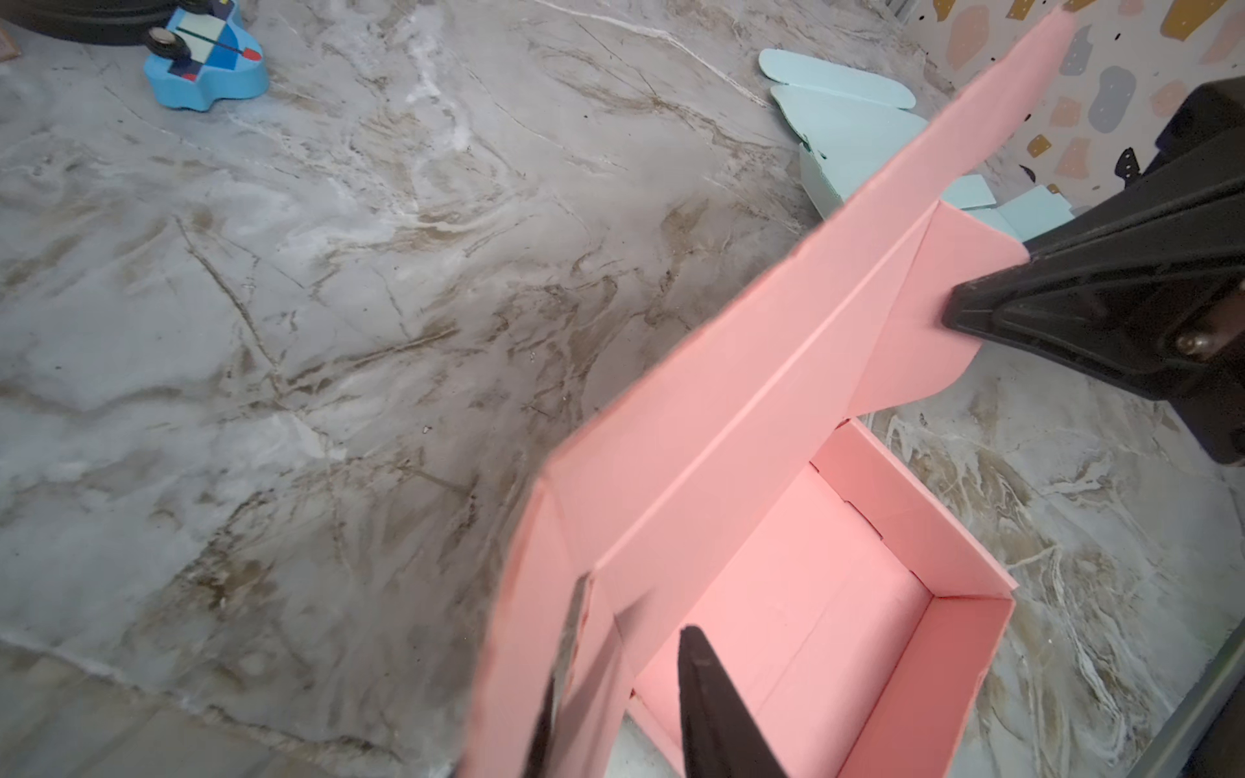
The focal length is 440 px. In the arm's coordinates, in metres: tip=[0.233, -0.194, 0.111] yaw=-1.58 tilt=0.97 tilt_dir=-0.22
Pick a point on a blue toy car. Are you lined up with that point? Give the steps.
Blue toy car: at (205, 63)
Where the gripper would land if lowered straight down: (601, 661)
Error right in the picture ≈ -0.195 m
Error up in the picture ≈ 0.259 m
Picture right, in the arm's axes = (cos(yaw), sin(yaw)) = (cos(-1.58), sin(-1.58)) = (-0.009, -1.000)
Picture up, in the arm's axes = (-sin(yaw), cos(yaw)) = (1.000, -0.009)
Move = error right × picture right + error up × picture up = -0.195 × (-0.009, -1.000) + 0.259 × (1.000, -0.009) = (0.261, 0.193) m
New position = tip + move = (0.233, -0.194) + (0.261, 0.193) = (0.494, -0.001) m
Length of the move = √(0.261² + 0.193²) = 0.325 m
Lined up (within 0.02 m)? 0.325 ≥ 0.02, so no
